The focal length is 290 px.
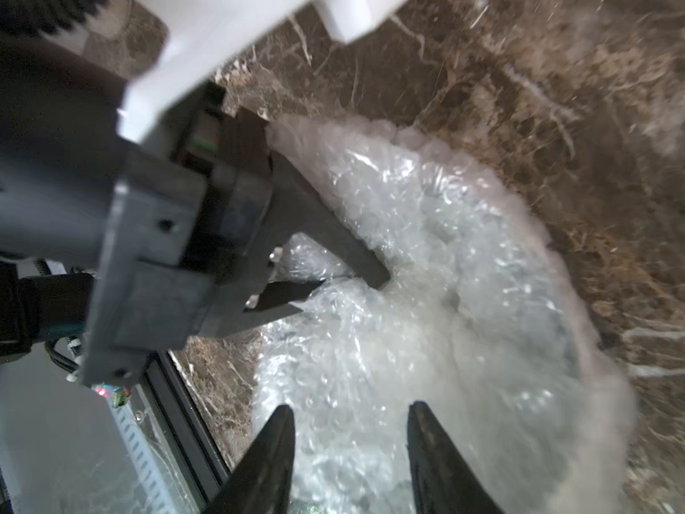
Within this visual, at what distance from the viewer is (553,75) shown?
149 millimetres

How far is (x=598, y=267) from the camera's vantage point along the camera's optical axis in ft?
0.470

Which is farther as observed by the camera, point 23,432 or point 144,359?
point 23,432

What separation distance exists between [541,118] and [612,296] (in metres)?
0.093

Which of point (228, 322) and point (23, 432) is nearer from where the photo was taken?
point (228, 322)

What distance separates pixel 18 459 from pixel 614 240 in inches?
31.51

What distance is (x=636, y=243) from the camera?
0.136m

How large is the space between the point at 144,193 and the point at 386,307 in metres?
0.105

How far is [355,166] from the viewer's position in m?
0.094

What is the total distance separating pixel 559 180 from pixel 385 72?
0.124 meters

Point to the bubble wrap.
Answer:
[452,275]

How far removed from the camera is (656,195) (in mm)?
133

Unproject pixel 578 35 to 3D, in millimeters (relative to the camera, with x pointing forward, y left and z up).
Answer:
(144, -122, 107)

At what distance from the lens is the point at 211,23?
66mm

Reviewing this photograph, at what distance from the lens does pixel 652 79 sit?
0.434 ft

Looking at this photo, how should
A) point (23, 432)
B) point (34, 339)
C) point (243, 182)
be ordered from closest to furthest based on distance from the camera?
point (243, 182) < point (34, 339) < point (23, 432)

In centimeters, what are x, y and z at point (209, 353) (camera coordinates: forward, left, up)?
(27.5, 12.5, -8.5)

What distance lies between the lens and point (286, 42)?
22.5 centimetres
